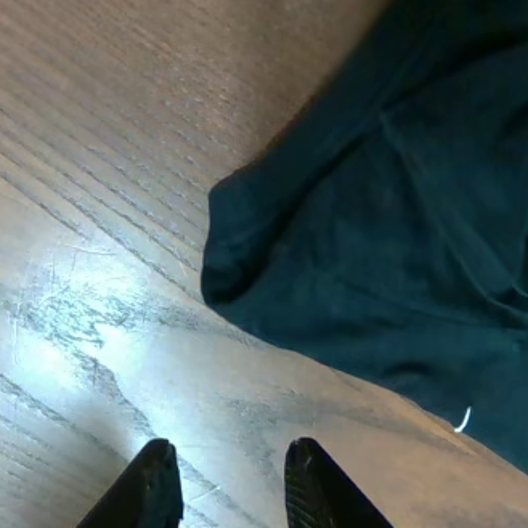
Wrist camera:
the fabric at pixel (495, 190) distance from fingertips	17.0 centimeters
